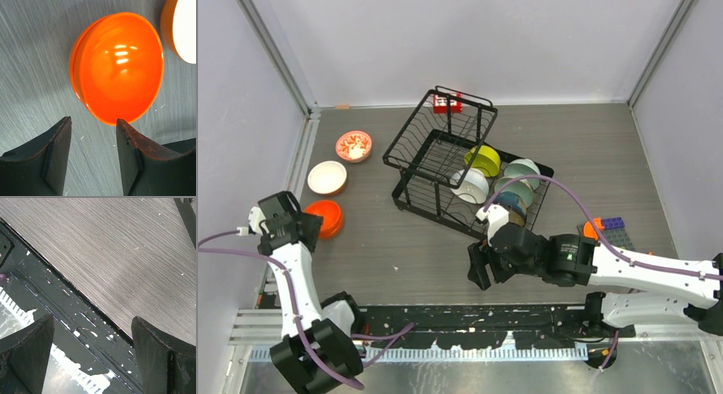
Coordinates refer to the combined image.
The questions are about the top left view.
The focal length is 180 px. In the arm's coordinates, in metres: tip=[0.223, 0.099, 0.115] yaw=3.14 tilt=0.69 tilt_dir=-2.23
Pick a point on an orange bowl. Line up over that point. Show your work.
Orange bowl: at (119, 67)
Where the gripper would land: (59, 88)
Error right in the picture ≈ 0.067 m
Error up in the picture ≈ 0.029 m
Picture right, in the arm's axes = (cos(yaw), sin(yaw)) = (cos(3.14), sin(3.14)) = (-1.000, 0.002)
Picture up, in the arm's axes = (-sin(yaw), cos(yaw)) = (-0.002, -1.000)
Move = error right × picture right + error up × picture up = 0.067 × (-1.000, 0.002) + 0.029 × (-0.002, -1.000) = (-0.067, -0.029) m
New position = tip + move = (0.223, 0.099) + (-0.067, -0.029) = (0.156, 0.070) m
Length of the move = √((-0.067)² + (-0.029)²) = 0.073 m
Lined up already (within 0.02 m)? 0.073 ≥ 0.02, so no
